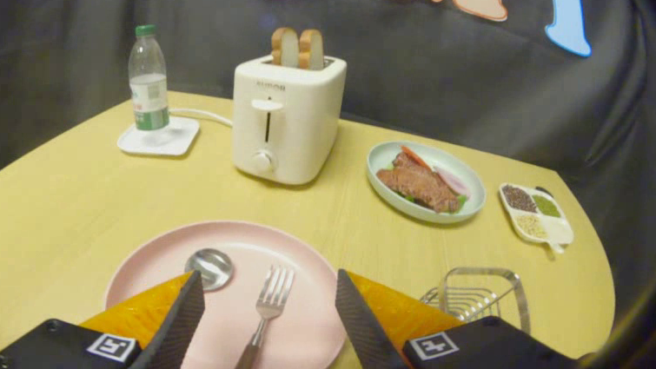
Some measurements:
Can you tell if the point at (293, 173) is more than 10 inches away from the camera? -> Yes.
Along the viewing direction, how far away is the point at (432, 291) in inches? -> Approximately 11.1 inches.
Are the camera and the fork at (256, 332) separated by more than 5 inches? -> Yes.
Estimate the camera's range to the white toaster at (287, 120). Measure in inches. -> Approximately 13.1 inches.
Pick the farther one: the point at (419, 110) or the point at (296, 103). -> The point at (419, 110).
